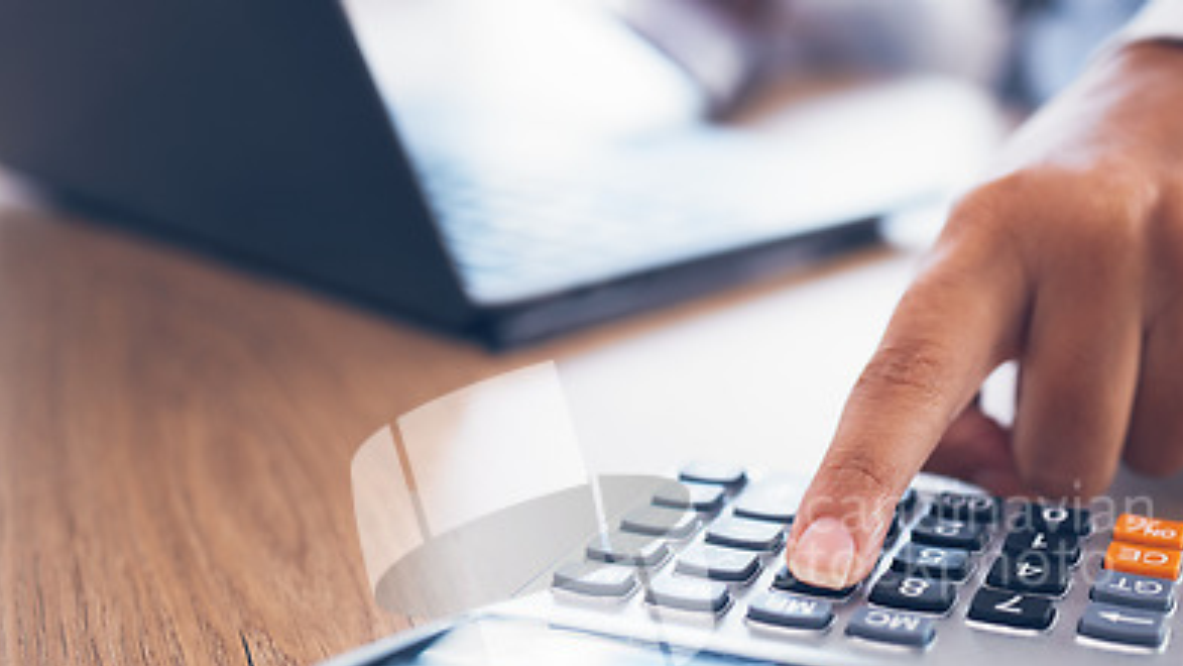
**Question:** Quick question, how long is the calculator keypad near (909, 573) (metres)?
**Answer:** 0.096 m, roughly.

